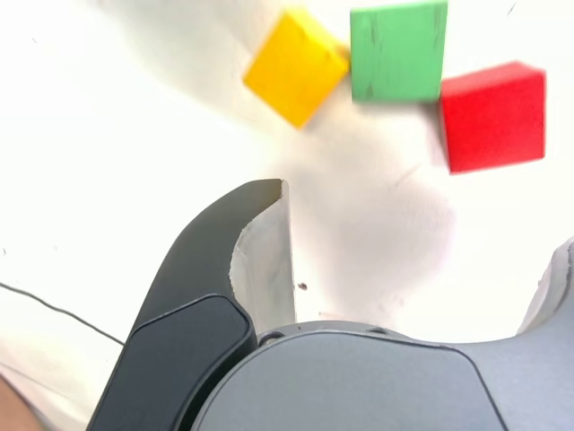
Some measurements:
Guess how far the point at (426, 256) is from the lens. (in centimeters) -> 24.3 cm
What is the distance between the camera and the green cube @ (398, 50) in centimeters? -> 15.3 cm
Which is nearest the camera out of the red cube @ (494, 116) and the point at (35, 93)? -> the red cube @ (494, 116)
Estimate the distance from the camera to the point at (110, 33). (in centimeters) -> 22.6 cm
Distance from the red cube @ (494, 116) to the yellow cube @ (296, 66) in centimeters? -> 9.3 cm
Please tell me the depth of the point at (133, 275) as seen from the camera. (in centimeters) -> 34.2 cm
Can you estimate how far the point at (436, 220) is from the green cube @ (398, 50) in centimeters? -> 11.8 cm
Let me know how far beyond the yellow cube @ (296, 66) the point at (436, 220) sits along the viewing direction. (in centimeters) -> 6.1 cm
